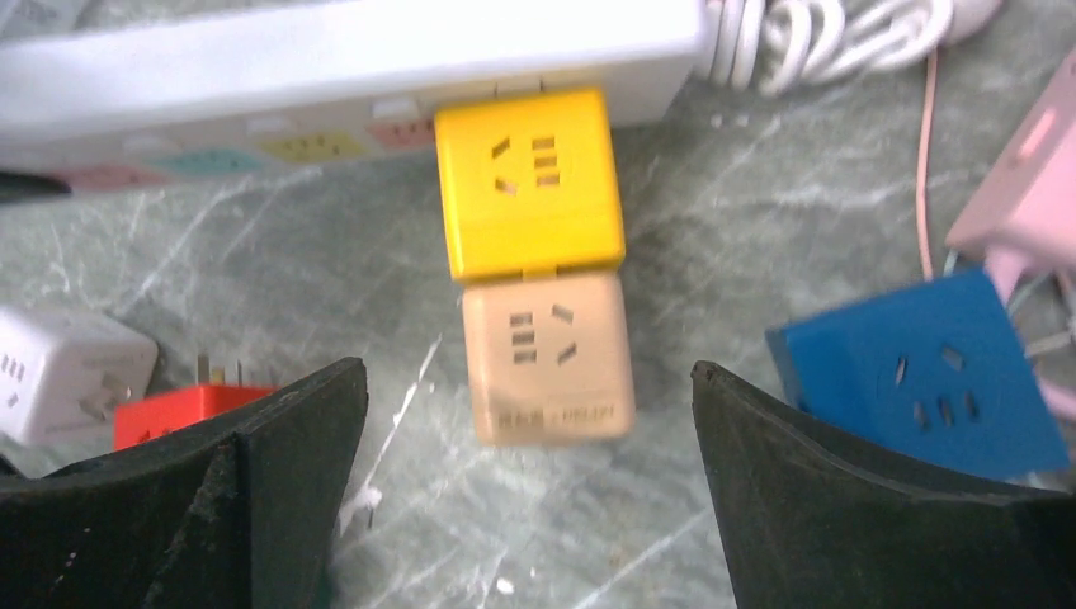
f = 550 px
Suppose I mirror this picture across its vertical axis. Would the white power strip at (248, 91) then appear on the right or left? -> right
Which way do you tap the white power strip, right or left in this view, to open the gap between it and the yellow cube at (524, 149)? -> left
